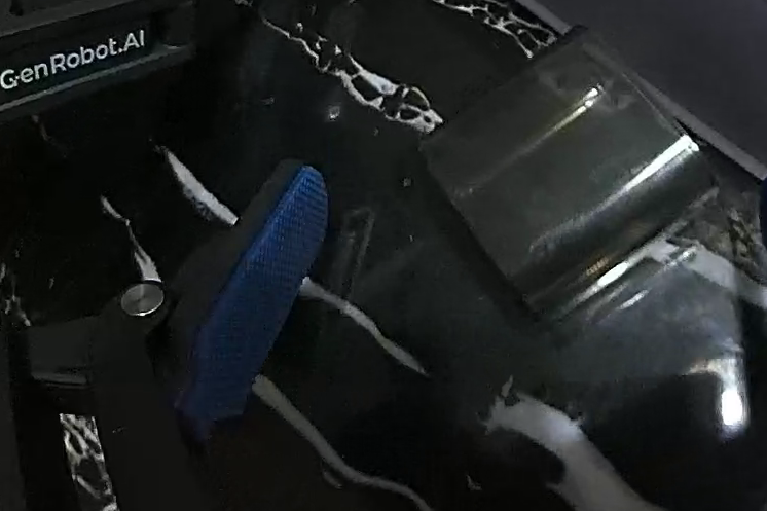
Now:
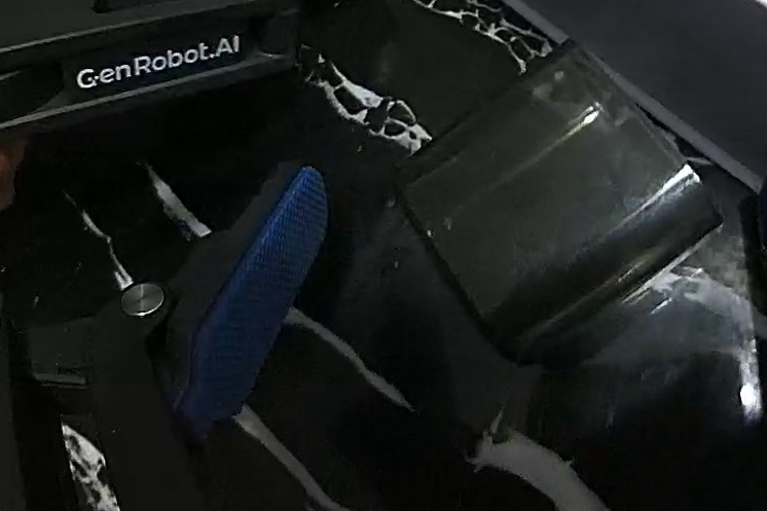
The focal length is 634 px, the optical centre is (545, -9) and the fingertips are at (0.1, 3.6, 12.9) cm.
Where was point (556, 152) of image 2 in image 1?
[563, 132]
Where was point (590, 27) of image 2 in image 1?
[592, 18]
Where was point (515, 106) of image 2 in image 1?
[522, 91]
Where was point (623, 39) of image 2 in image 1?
[623, 29]
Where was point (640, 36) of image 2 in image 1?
[639, 26]
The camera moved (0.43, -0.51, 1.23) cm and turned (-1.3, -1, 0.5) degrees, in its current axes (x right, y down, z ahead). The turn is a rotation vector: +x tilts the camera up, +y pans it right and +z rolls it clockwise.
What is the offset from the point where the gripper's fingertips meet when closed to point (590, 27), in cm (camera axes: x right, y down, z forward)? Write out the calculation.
In image 1: (592, 18)
Lens distortion: small
With the camera's turn undone = (592, 18) rotated by (1.3, 1, -0.5) degrees = (603, 3)
Disparity in y = 3 - 27 = -24 px
Pixels from centre = 3 - (-9) = 12 px
Depth = (focal length * move down - pixels from centre * move ahead) / disparity = (634 * (-0.51) - 12 * 1.23) / (-24) = (-323.34 - 14.76) / (-24) = -338.1 / (-24) = 14.1 cm
Right of the camera = (x - centre x) * depth / focal length = (590 - 545) * 14.1 / 634 = 1.0 cm
Down from the camera = (y - centre y) * depth / focal length = (27 - (-9)) * 14.1 / 634 = 0.8 cm
From the fingertips = (right, down, depth) - fingertips = (1.0, 0.8, 14.1) - (0.1, 3.6, 12.9) = (0.9, -2.8, 1.2) cm
Is that point where the fingertips would close? no
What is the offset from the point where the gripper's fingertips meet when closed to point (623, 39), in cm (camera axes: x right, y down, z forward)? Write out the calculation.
In image 1: (623, 29)
Lens distortion: small
With the camera's turn undone = (623, 29) rotated by (1.3, 1, -0.5) degrees = (634, 14)
Disparity in y = 14 - 39 = -25 px
Pixels from centre = 14 - (-9) = 23 px
Depth = (focal length * move down - pixels from centre * move ahead) / disparity = (634 * (-0.51) - 23 * 1.23) / (-25) = (-323.34 - 28.29) / (-25) = -351.63 / (-25) = 14.1 cm
Right of the camera = (x - centre x) * depth / focal length = (623 - 545) * 14.1 / 634 = 1.7 cm
Down from the camera = (y - centre y) * depth / focal length = (39 - (-9)) * 14.1 / 634 = 1.1 cm
From the fingertips = (right, down, depth) - fingertips = (1.7, 1.1, 14.1) - (0.1, 3.6, 12.9) = (1.6, -2.5, 1.2) cm
Is that point where the fingertips would close? no
